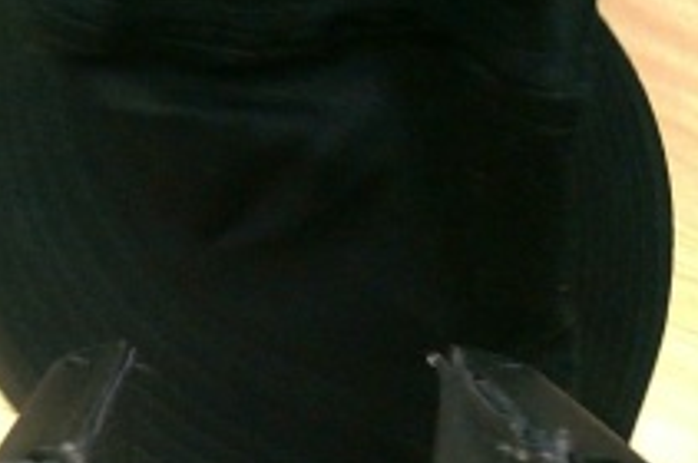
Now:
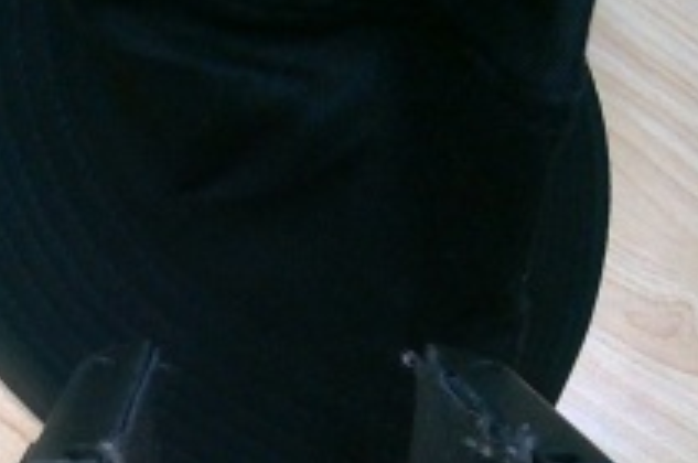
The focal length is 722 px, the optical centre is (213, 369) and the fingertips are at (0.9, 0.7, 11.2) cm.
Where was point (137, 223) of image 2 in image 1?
[168, 273]
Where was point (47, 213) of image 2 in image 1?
[81, 274]
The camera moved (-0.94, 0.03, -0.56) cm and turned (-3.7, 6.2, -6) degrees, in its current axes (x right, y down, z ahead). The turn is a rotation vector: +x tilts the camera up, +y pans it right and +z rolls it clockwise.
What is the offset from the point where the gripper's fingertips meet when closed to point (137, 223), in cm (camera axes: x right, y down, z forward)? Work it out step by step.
Match in image 1: (168, 273)
Lens distortion: small
Without the rotation = (168, 273) rotated by (3.7, -6.2, 6) degrees = (101, 215)
Parallax in x = 101 − 137 = -36 px
Pixels from centre = 101 − 213 = -112 px
Depth = (focal length × move right − pixels from centre × move ahead) ÷ parallax = (722 × (-0.94) − (-112) × (-0.56)) ÷ (-36) = (-678.68 − 62.72) ÷ (-36) = -741.4 ÷ (-36) = 20.6 cm
Right of the camera = (x − centre x) × depth ÷ focal length = (137 − 213) × 20.6 ÷ 722 = -2.2 cm
Down from the camera = (y − centre y) × depth ÷ focal length = (223 − 369) × 20.6 ÷ 722 = -4.2 cm
Offset = (right, down, depth) − fingertips = (-2.2, -4.2, 20.6) − (0.9, 0.7, 11.2) = (-3.1, -4.9, 9.4) cm
Between the fingers? no
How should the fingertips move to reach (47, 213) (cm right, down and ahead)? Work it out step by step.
Match in image 1: (81, 274)
Lens distortion: small
Without the rotation = (81, 274) rotated by (3.7, -6.2, 6) degrees = (10, 205)
Parallax in x = 10 − 47 = -37 px
Pixels from centre = 10 − 213 = -203 px
Depth = (focal length × move right − pixels from centre × move ahead) ÷ parallax = (722 × (-0.94) − (-203) × (-0.56)) ÷ (-37) = (-678.68 − 113.68) ÷ (-37) = -792.36 ÷ (-37) = 21.4 cm
Right of the camera = (x − centre x) × depth ÷ focal length = (47 − 213) × 21.4 ÷ 722 = -4.9 cm
Down from the camera = (y − centre y) × depth ÷ focal length = (213 − 369) × 21.4 ÷ 722 = -4.6 cm
Offset = (right, down, depth) − fingertips = (-4.9, -4.6, 21.4) − (0.9, 0.7, 11.2) = (-5.8, -5.3, 10.2) cm
Between the fingers? no
